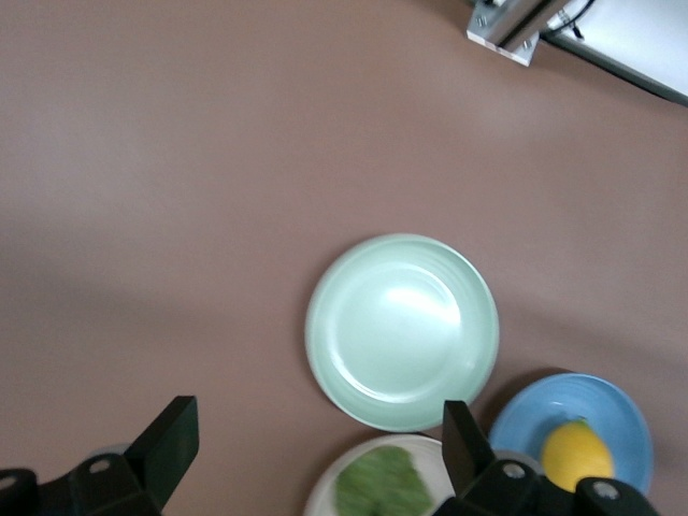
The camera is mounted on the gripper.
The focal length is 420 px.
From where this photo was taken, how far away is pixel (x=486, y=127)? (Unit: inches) It's roughly 18 in from the lens.
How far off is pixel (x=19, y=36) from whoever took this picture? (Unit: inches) 15 in.
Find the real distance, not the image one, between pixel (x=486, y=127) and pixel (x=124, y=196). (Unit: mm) Approximately 385 mm.
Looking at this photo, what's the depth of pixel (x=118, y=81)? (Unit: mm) Estimated at 402 mm.
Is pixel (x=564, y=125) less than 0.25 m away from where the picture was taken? no
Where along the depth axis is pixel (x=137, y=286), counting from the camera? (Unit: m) It's about 0.40 m away.
